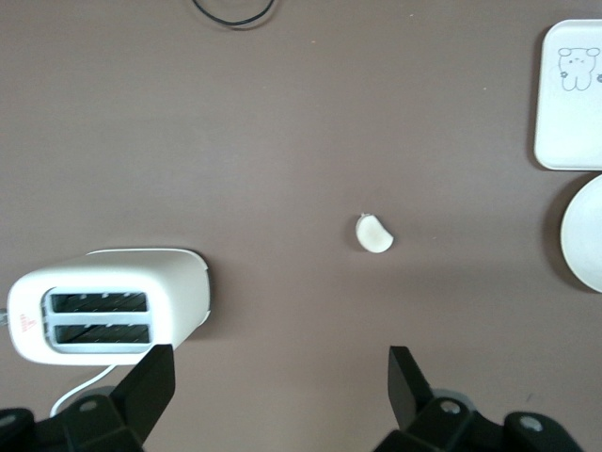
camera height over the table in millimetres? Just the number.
590
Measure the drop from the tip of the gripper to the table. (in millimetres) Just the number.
431
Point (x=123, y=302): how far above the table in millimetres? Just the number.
166
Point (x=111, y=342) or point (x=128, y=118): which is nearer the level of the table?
point (x=128, y=118)
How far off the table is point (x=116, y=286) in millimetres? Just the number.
183
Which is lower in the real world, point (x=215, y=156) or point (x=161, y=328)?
point (x=215, y=156)
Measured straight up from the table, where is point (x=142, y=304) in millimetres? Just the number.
166
